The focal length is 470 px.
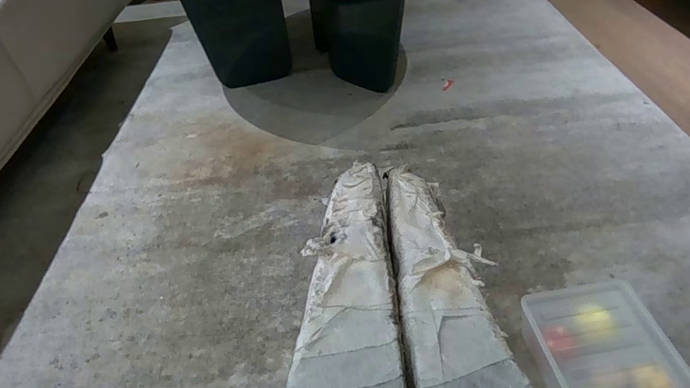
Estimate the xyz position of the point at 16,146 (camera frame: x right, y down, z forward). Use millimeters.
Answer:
(-785, -112, 1108)

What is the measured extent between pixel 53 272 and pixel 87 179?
1.034ft

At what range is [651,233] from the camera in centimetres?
92.2

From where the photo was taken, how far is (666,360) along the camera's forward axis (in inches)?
26.51

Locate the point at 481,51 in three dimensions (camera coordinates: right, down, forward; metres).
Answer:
(0.451, -0.468, 1.556)

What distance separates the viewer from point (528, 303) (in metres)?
0.74

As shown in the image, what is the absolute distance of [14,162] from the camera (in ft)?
4.28

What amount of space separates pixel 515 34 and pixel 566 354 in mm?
1249

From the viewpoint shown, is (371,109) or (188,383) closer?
(188,383)

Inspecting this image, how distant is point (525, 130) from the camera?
121.2 centimetres

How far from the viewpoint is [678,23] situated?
5.206ft

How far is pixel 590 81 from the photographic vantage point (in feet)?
4.47

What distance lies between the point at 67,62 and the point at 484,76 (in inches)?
48.31

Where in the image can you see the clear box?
(530, 313)

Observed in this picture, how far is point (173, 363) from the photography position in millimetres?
800

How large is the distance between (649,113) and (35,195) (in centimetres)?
160.1

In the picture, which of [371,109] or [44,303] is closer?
[44,303]
